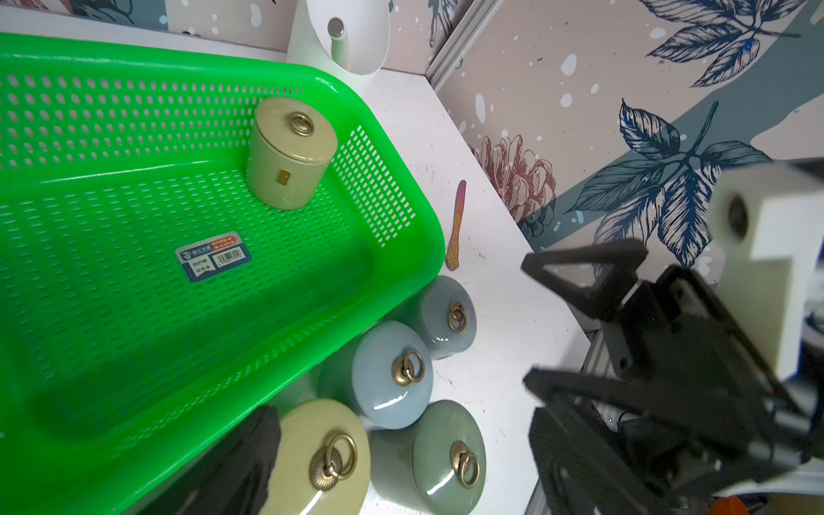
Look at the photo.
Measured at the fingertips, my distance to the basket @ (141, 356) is 24 cm.
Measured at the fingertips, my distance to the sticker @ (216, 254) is 27 cm.
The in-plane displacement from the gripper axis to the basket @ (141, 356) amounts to 20 cm to the left and 8 cm down.
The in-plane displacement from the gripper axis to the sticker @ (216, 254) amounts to 19 cm to the left and 4 cm down.
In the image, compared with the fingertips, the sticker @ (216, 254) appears higher.
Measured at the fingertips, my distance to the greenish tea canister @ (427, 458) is 17 cm.
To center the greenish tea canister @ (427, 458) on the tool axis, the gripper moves 2 cm to the right and 15 cm down.
